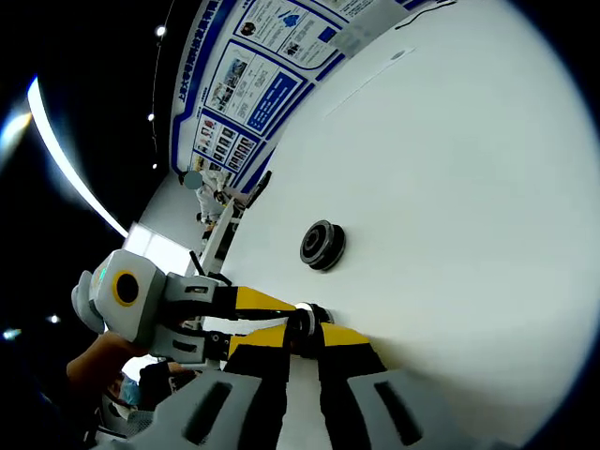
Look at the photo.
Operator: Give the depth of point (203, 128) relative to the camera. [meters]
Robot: 2.55
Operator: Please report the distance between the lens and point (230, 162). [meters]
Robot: 3.19
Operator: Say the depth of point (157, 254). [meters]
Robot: 3.22
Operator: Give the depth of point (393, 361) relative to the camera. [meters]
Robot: 0.08
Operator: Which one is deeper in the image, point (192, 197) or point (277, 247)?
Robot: point (192, 197)
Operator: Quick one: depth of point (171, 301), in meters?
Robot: 0.14
